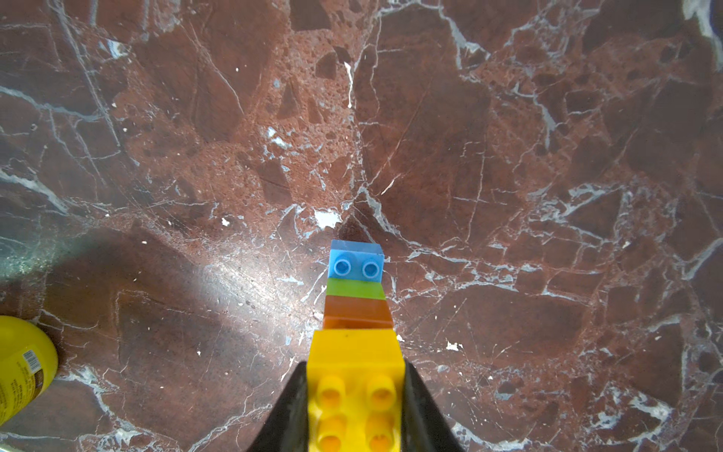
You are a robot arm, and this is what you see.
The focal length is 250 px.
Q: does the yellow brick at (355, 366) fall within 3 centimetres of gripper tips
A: Yep.
